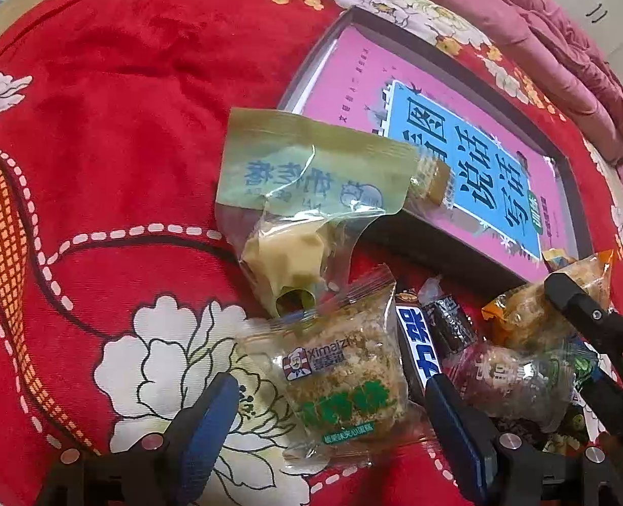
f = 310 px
Operator: What's the spatial distance between the dark small packet at pixel (452, 323) and the dark tray at pixel (468, 260), in inches?
Robot: About 1.4 in.
Operator: Is the pink book at pixel (392, 99) nearer to the point the photo was taken from than the green-topped packet at pixel (301, 186)?
Robot: No.
Operator: Report the depth value at the blue-and-white bar at pixel (417, 354). In inches, please.
Robot: About 5.0 in.
Operator: So how far away from us is the dark tray at pixel (468, 260) in this picture, in inches?
Robot: About 6.0 in.
Operator: Please determine whether the orange packet at pixel (525, 312) is closer to the camera than the red flowered blanket at pixel (86, 161).
Robot: No.
